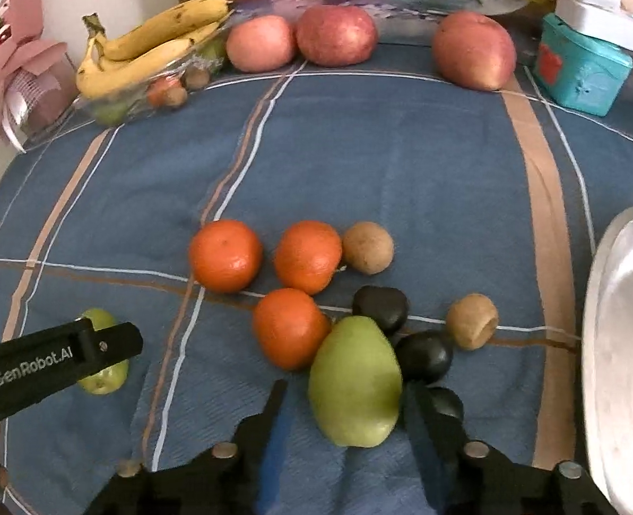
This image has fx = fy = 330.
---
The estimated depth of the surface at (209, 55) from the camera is 27.1 centimetres.
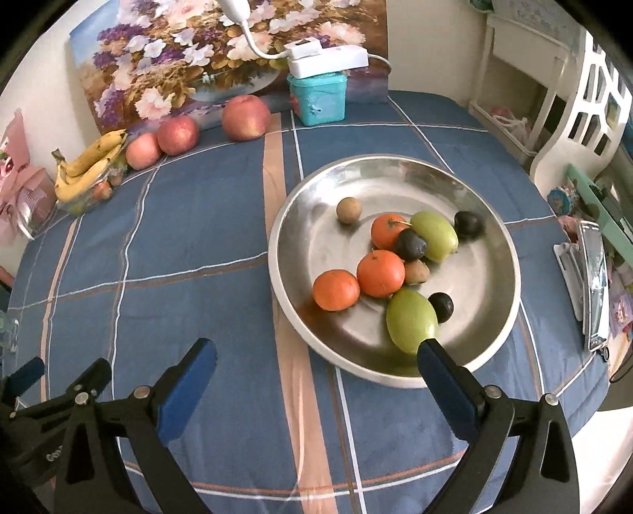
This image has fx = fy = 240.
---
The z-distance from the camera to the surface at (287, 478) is 13.1 centimetres.
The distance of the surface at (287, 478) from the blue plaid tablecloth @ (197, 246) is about 23.0 centimetres.
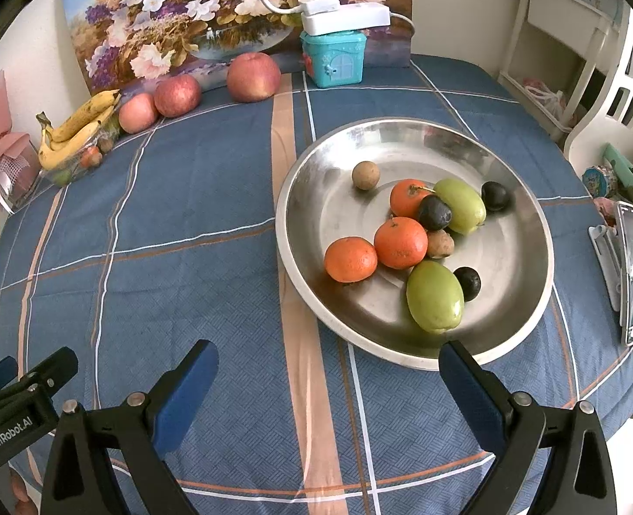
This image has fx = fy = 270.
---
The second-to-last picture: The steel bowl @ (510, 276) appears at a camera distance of 16.5 centimetres.
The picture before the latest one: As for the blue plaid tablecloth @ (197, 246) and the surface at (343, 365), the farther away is the blue plaid tablecloth @ (197, 246).
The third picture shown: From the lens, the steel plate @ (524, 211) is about 18.3 centimetres away.
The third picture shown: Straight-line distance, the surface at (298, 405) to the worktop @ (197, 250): 14.7 centimetres.
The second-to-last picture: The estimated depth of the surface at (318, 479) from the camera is 13.0 centimetres.
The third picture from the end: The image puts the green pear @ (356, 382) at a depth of 11.0 centimetres.
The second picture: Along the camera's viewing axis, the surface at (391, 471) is 12.8 centimetres out.
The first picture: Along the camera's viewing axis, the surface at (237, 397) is 14.2 centimetres out.
